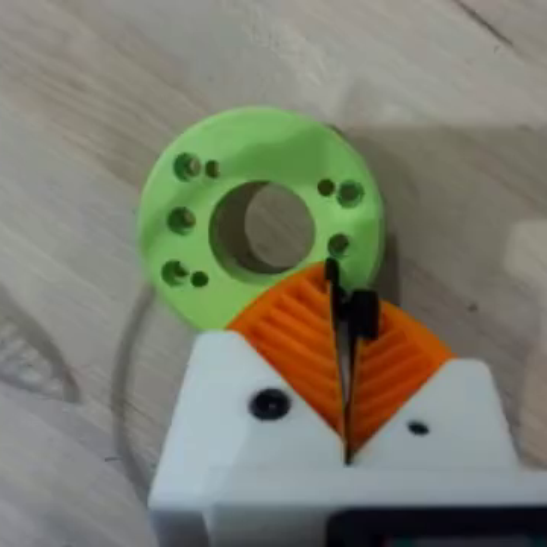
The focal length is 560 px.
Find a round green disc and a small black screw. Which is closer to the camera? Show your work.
Round green disc: pixel (254, 145), depth ≈ 18.9 cm
Small black screw: pixel (271, 403), depth ≈ 14.3 cm
Comparison: 14.3 < 18.9
Closer to the camera: small black screw
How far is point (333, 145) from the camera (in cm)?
19.0
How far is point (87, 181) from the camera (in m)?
0.24
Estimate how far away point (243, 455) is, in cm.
12.6
